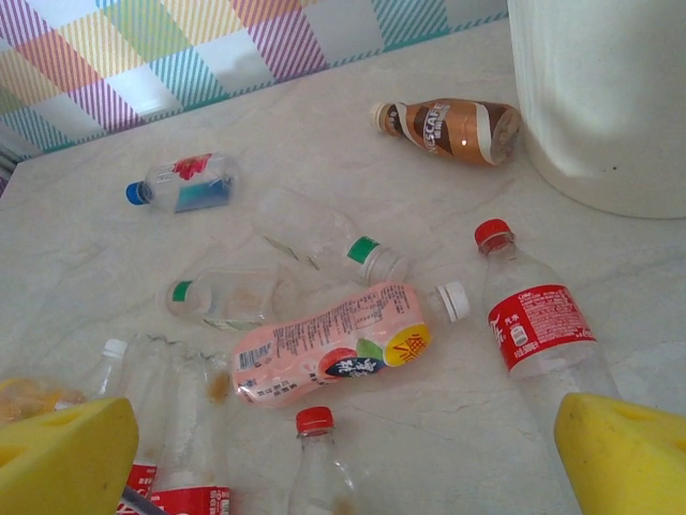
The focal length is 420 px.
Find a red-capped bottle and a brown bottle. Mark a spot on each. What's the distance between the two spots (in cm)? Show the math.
Red-capped bottle: pixel (537, 321), depth ≈ 29.0 cm
Brown bottle: pixel (450, 127), depth ≈ 40.0 cm
Difference in the image plane ≈ 17.1 cm
Depth difference = 40.0 − 29.0 = 11.0 cm
Straight-line distance = √(difference in the image plane² + depth difference²) = √(17.1² + 11.0²) = 20.3 cm
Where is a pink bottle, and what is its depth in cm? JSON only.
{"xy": [332, 343], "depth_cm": 33.5}
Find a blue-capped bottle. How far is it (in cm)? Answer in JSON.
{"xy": [183, 180], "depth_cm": 51.5}
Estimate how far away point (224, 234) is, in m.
0.520
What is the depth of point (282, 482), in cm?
36.0
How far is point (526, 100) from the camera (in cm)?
34.1
